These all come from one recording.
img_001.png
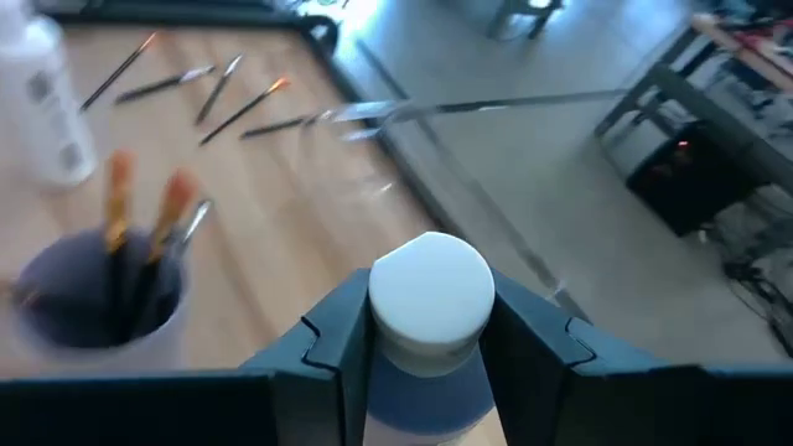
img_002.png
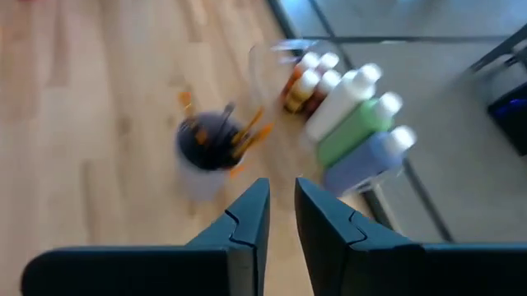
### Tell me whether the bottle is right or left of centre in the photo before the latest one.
Left.

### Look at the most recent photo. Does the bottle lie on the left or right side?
Right.

